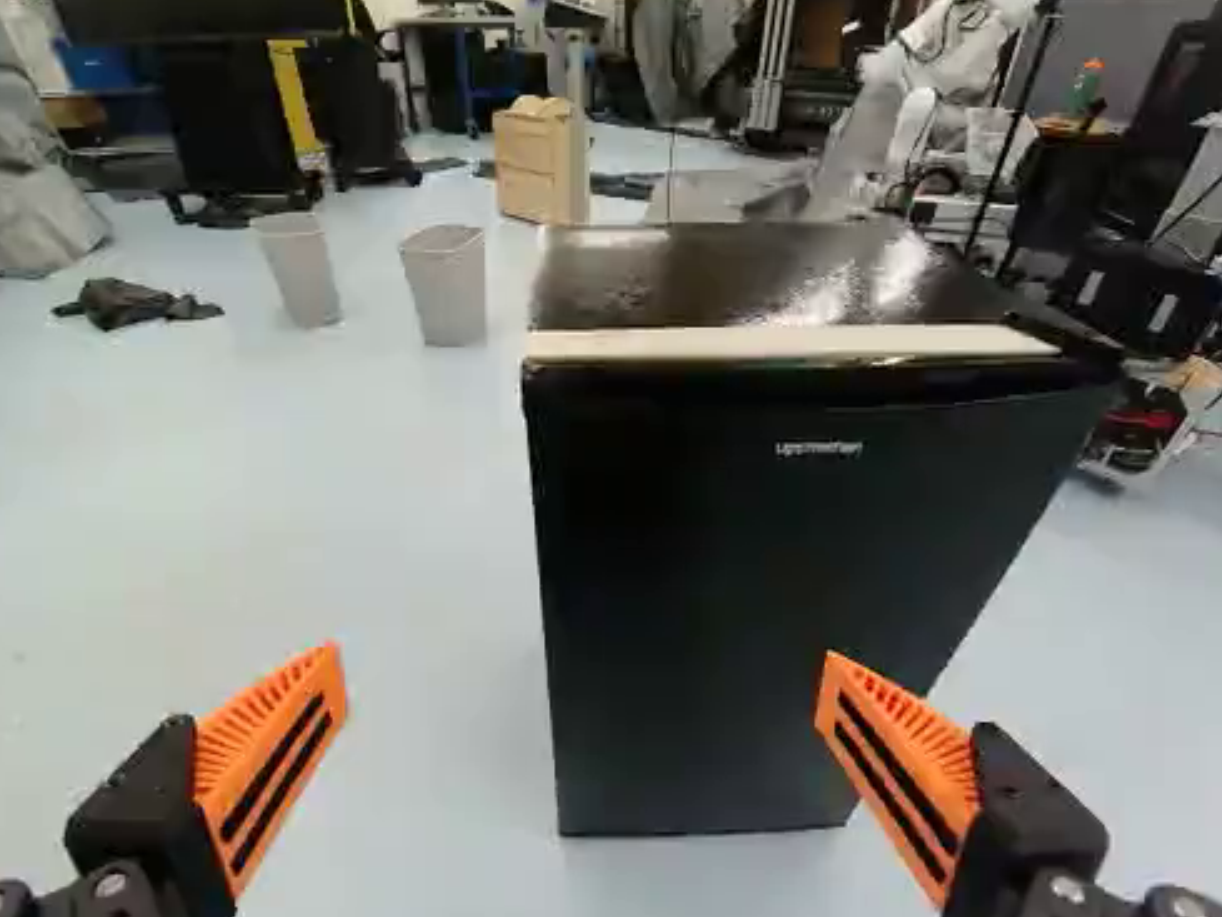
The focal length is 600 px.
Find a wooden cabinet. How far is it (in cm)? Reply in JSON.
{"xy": [533, 163], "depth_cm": 340.2}
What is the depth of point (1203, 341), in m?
1.34
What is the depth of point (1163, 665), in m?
1.21
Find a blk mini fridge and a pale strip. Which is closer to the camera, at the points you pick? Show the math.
Blk mini fridge: at (813, 585), depth ≈ 59.2 cm
Pale strip: at (788, 341), depth ≈ 48.9 cm
Comparison: 48.9 < 59.2
Closer to the camera: pale strip
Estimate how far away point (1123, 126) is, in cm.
215.5
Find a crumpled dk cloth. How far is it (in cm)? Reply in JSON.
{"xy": [138, 303], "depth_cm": 251.9}
